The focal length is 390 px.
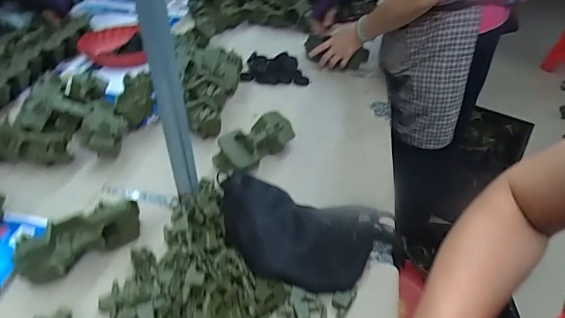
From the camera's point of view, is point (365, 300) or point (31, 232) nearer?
point (365, 300)

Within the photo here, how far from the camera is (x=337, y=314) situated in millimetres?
562

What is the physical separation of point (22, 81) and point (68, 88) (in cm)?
13.5

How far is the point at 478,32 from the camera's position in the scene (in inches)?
36.58

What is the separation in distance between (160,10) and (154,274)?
15.20 inches

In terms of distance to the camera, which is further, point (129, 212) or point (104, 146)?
point (104, 146)

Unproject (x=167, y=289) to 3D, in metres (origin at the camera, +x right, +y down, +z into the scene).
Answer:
(-0.163, 0.185, 0.558)

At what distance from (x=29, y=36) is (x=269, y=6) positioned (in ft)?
2.52

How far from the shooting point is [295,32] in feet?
4.51

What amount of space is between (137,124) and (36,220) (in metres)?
0.30

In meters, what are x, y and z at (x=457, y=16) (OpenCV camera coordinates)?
(0.411, -0.336, 0.927)

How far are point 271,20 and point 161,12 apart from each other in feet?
3.05

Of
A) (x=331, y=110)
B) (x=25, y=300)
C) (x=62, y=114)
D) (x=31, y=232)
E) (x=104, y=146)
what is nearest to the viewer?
(x=25, y=300)

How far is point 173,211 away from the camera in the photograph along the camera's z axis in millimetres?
716

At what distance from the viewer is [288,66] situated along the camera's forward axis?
3.657 feet

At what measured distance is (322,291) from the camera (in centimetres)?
58.1

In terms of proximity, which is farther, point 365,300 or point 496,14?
point 496,14

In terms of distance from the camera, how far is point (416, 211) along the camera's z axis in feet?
4.88

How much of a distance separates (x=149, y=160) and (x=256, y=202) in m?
0.39

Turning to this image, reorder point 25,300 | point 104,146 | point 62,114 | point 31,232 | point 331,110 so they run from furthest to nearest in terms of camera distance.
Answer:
point 331,110
point 62,114
point 104,146
point 31,232
point 25,300

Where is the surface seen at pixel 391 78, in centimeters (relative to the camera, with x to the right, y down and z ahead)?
(29.7, -22.0, 107.0)

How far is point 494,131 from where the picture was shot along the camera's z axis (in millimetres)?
1619

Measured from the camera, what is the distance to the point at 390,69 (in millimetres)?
1079
